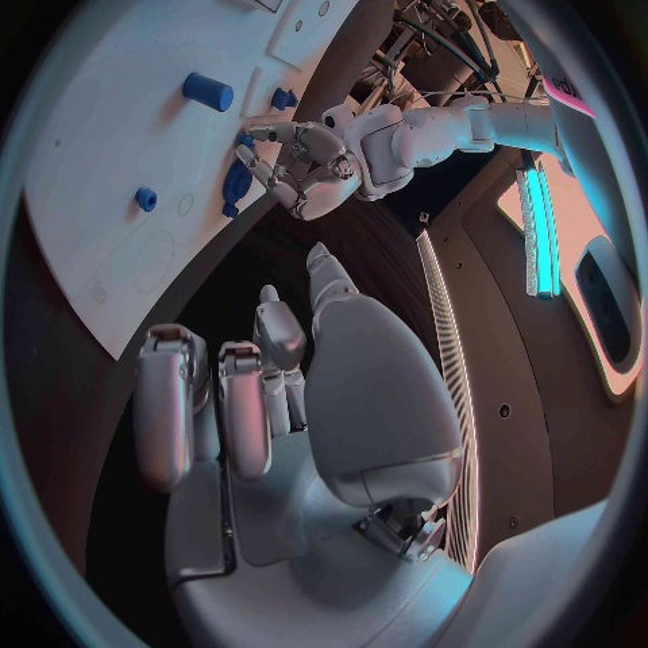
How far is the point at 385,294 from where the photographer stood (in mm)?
1425

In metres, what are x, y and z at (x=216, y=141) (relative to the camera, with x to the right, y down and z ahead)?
(-0.113, -0.161, 0.144)

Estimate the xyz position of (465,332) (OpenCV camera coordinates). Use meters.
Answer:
(1.703, 0.092, 1.722)

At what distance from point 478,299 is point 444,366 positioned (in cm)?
79.0

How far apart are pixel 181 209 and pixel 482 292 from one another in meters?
2.60

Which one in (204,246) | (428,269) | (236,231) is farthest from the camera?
(428,269)

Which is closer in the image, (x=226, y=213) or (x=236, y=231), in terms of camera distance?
(x=226, y=213)

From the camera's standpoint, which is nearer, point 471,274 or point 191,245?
point 191,245

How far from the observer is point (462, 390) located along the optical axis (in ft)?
4.96

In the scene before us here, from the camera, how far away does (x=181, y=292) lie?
0.833 ft

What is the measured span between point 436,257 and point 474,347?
139.3 cm

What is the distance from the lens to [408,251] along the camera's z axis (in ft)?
7.60

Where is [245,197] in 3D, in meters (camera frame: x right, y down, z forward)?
(-0.143, -0.194, 0.305)

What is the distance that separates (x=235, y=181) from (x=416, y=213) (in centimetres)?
333.2

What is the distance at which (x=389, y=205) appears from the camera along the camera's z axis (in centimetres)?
255.7

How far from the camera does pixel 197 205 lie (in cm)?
18.2

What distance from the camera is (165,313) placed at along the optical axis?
22.8cm

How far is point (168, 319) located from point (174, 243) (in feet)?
0.41

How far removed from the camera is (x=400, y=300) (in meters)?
1.57

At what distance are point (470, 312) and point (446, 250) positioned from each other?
1.01 m

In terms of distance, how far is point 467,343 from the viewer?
1.65 m

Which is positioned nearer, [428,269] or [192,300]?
[192,300]

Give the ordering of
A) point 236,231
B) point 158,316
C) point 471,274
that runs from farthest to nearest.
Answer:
point 471,274
point 236,231
point 158,316
